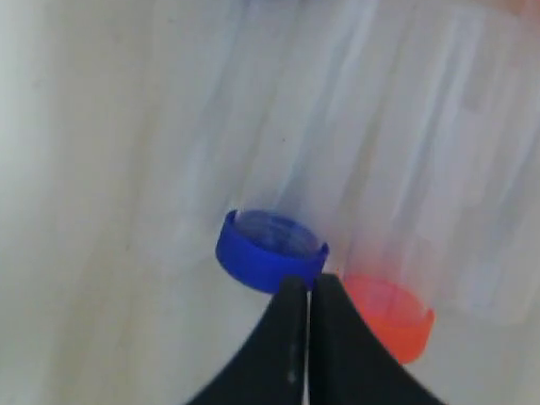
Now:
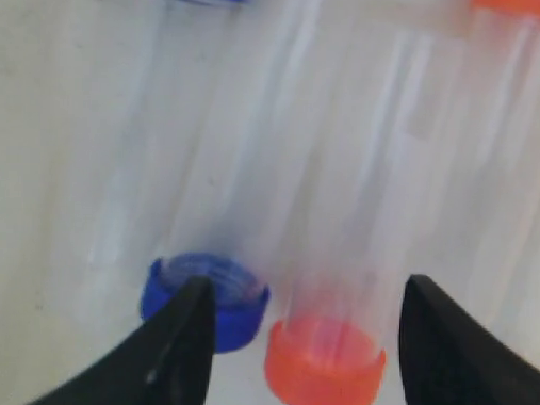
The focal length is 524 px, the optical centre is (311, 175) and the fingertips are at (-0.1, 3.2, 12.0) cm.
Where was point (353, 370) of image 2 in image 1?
[403, 326]
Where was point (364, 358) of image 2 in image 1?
[414, 317]
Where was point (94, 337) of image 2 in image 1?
[175, 278]
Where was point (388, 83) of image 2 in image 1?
[443, 59]
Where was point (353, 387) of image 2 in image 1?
[403, 337]
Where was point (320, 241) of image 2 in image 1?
[374, 207]
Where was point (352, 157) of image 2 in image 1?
[407, 128]
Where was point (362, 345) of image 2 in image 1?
[412, 306]
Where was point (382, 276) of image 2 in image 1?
[430, 245]
